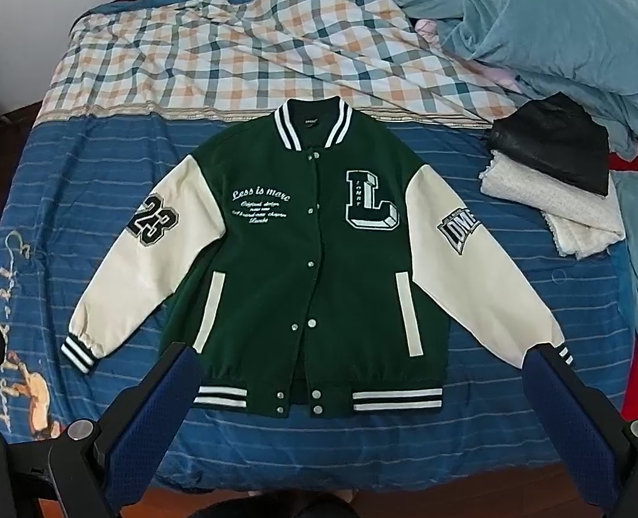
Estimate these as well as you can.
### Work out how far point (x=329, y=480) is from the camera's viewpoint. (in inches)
24.2 inches

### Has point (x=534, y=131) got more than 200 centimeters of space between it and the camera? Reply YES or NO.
NO

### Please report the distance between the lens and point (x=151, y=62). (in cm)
97.1 centimeters

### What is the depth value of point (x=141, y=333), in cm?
71.2 centimeters

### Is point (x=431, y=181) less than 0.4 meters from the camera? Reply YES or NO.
NO

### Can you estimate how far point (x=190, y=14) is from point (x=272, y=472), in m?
1.295 meters

